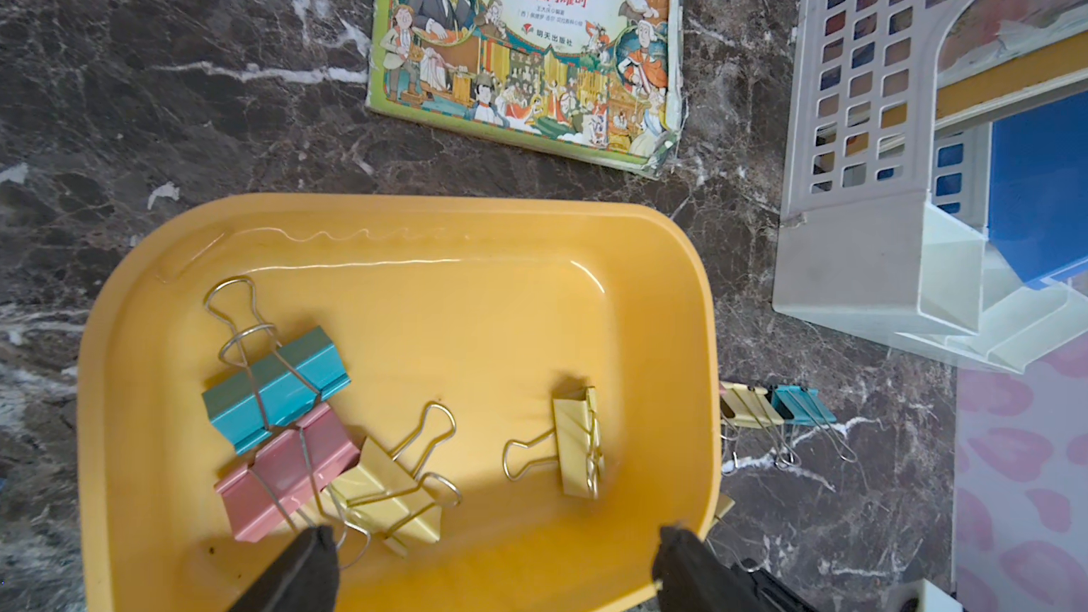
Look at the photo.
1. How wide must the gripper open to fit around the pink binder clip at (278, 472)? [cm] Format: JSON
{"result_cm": 2.8}
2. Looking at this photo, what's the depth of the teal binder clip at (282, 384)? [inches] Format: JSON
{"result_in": 7.4}
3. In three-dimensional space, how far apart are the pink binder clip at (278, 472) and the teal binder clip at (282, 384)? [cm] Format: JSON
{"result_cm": 3.3}
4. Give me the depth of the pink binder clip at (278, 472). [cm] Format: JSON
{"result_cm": 18.9}
